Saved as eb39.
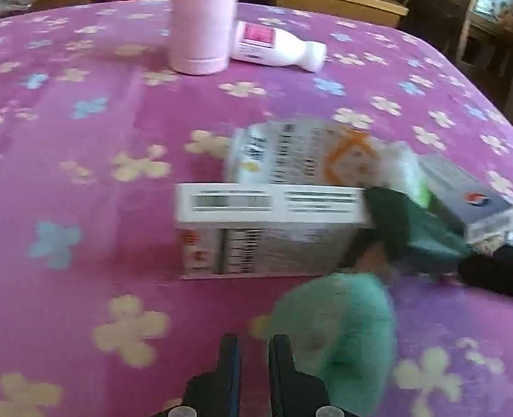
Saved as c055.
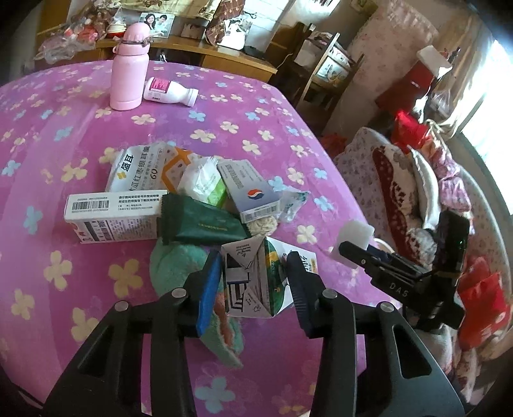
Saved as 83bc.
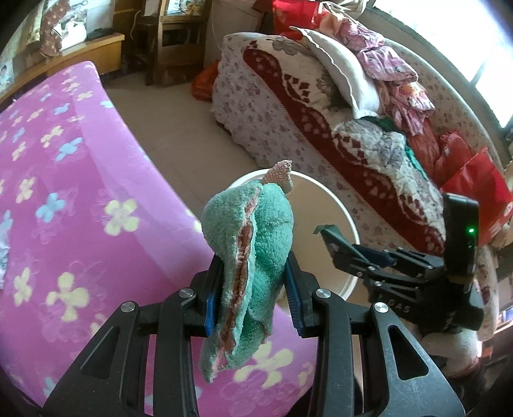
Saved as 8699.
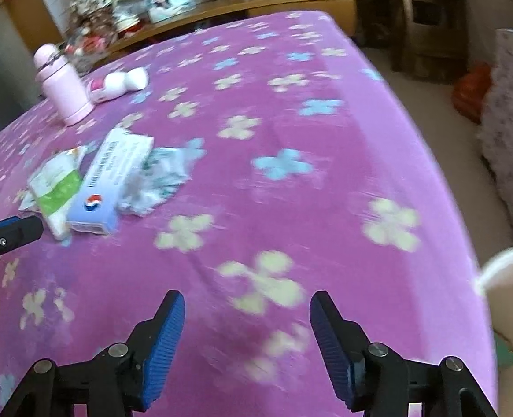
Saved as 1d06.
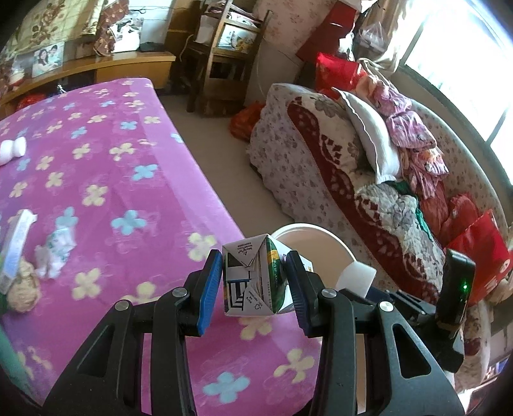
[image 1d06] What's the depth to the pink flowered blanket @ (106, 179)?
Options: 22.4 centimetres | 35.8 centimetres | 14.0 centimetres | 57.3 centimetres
22.4 centimetres
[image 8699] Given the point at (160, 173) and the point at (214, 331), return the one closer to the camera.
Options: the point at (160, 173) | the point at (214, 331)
the point at (214, 331)
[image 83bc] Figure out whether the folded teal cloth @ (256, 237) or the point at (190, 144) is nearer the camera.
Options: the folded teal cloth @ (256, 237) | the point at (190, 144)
the folded teal cloth @ (256, 237)
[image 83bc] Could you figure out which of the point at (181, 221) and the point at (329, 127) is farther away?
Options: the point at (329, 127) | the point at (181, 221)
the point at (329, 127)
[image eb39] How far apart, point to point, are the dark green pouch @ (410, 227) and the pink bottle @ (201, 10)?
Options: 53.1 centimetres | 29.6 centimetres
29.6 centimetres
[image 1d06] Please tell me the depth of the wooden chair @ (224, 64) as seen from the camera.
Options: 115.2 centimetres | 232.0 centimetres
115.2 centimetres
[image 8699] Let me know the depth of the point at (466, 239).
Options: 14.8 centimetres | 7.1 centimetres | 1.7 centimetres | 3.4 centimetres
14.8 centimetres
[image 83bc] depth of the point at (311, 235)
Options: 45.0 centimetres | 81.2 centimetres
45.0 centimetres
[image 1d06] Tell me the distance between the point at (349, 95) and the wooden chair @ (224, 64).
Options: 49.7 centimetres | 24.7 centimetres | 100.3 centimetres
100.3 centimetres
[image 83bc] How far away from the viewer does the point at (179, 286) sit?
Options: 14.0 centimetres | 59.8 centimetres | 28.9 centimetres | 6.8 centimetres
14.0 centimetres
